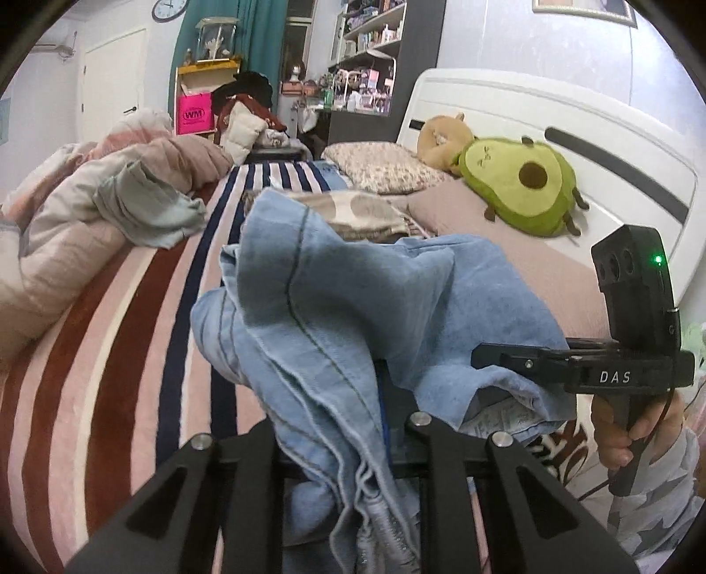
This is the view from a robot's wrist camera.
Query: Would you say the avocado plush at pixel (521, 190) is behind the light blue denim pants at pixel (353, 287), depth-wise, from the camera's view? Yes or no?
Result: yes
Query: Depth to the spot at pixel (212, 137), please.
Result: Somewhere near 190.8 centimetres.
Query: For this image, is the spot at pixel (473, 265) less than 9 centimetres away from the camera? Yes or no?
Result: no
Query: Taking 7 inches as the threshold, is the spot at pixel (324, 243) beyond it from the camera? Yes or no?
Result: no
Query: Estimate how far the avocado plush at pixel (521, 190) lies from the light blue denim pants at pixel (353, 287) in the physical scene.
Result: ~69.9 centimetres
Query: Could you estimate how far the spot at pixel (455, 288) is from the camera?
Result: 17.7 centimetres, roughly.
